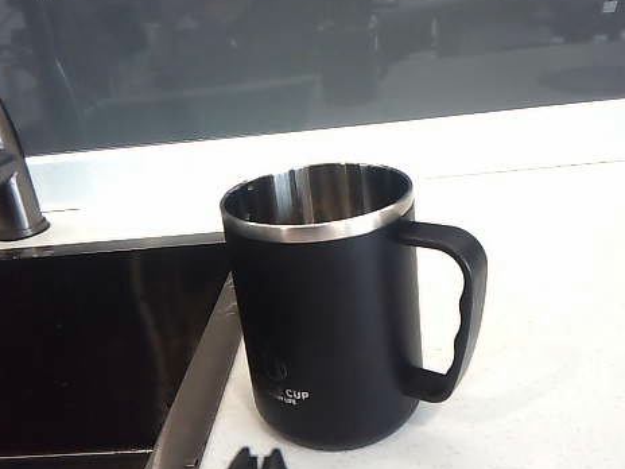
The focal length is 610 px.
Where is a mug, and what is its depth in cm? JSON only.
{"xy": [334, 314], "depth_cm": 24.2}
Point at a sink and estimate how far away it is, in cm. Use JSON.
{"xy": [31, 360], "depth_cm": 53.5}
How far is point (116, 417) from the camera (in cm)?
55.3
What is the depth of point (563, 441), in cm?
26.5
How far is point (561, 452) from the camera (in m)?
0.259
